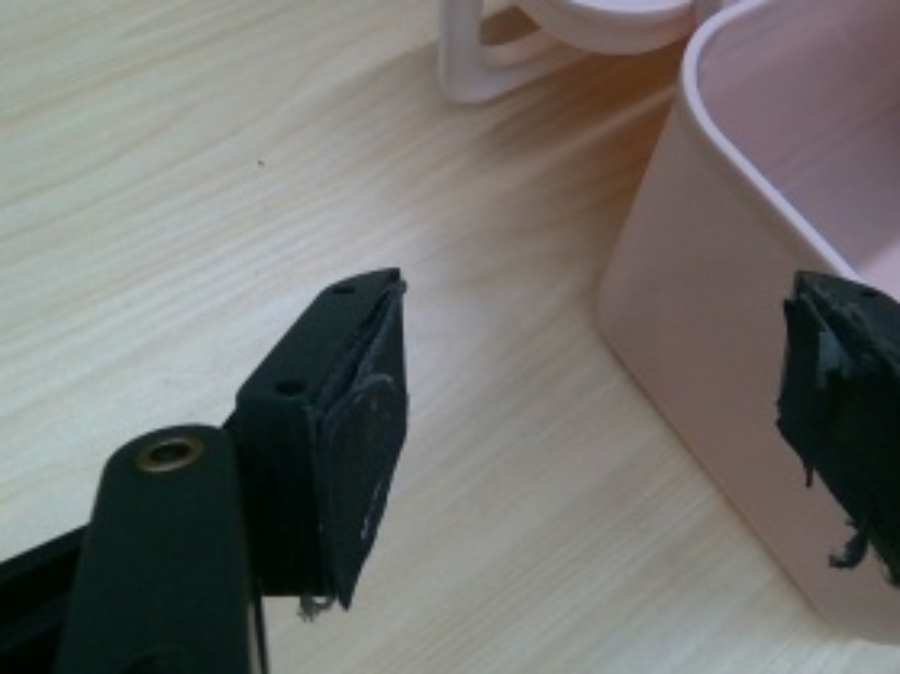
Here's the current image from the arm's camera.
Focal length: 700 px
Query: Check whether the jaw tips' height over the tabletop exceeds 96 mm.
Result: yep
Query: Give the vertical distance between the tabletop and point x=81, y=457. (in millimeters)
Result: around 0 mm
